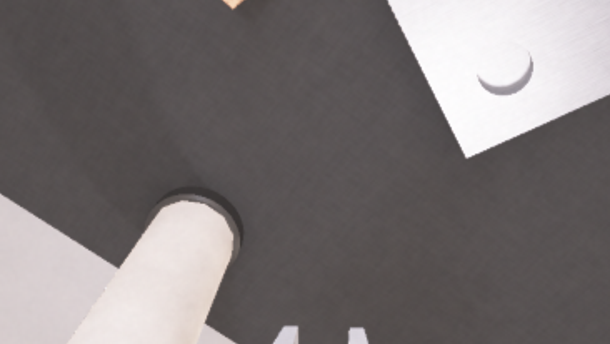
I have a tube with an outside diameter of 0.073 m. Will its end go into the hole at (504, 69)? No.
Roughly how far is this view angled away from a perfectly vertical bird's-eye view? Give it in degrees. ~25 degrees.
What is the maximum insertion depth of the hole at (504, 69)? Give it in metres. ~0.014 m.
